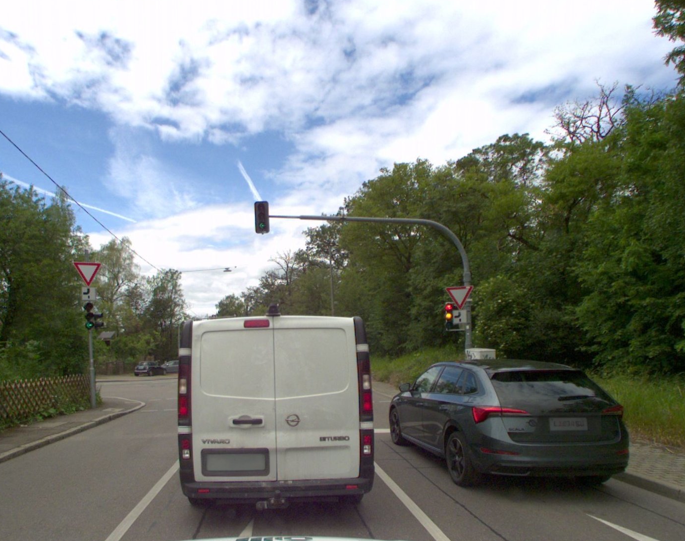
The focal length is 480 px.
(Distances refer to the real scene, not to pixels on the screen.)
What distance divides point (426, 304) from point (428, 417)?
717 inches

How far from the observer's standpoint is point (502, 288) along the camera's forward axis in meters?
19.9

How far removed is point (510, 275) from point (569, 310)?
6487 mm

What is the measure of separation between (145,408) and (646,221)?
14.7 meters

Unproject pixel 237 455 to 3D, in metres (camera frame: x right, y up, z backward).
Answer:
(-0.96, -1.63, -4.05)

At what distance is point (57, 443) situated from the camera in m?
8.19

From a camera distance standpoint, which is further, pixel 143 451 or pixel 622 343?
pixel 622 343

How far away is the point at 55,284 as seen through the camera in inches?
632

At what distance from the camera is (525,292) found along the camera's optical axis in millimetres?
20052

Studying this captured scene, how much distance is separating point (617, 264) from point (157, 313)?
58043 mm

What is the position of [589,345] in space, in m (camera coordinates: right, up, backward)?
(7.45, -2.43, -16.15)

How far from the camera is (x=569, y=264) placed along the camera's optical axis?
19.7 metres

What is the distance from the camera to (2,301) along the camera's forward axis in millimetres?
12726

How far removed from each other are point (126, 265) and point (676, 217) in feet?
207

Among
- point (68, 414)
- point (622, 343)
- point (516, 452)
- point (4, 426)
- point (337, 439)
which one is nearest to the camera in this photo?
point (337, 439)

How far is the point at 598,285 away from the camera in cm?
1548

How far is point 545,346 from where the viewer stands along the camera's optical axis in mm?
20944

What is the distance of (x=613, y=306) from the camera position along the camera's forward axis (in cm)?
1492

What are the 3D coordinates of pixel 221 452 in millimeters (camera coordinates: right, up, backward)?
(-1095, -1598, -3994)

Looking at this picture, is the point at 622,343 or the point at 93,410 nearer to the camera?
the point at 93,410

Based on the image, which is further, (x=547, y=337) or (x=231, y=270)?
(x=231, y=270)

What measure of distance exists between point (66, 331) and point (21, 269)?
2.25m

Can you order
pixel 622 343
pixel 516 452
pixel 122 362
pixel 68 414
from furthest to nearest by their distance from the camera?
pixel 122 362 > pixel 622 343 > pixel 68 414 > pixel 516 452
